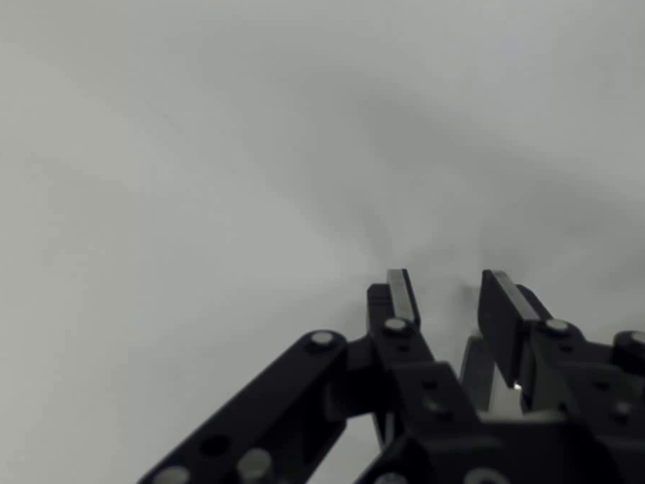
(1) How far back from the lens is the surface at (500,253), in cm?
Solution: ~17.2 centimetres.
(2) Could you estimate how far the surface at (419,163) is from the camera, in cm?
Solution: ~17.2 centimetres.
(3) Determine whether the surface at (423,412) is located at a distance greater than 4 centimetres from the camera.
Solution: Yes.
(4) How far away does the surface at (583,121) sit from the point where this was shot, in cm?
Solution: ~17.0 centimetres.
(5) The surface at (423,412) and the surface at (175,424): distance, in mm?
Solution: ~122 millimetres.
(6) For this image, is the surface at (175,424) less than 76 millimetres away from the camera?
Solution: No.
